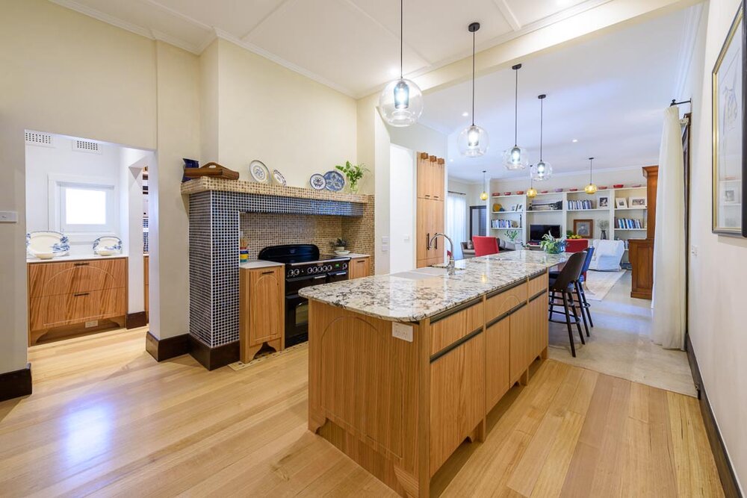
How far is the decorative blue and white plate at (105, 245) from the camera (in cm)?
402.0
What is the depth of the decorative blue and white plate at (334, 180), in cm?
386.8
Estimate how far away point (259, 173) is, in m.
3.152
